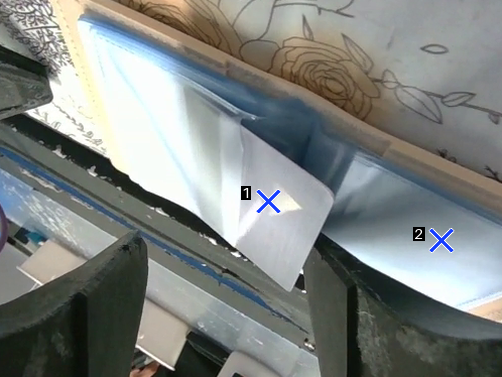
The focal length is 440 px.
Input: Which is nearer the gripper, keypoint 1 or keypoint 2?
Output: keypoint 1
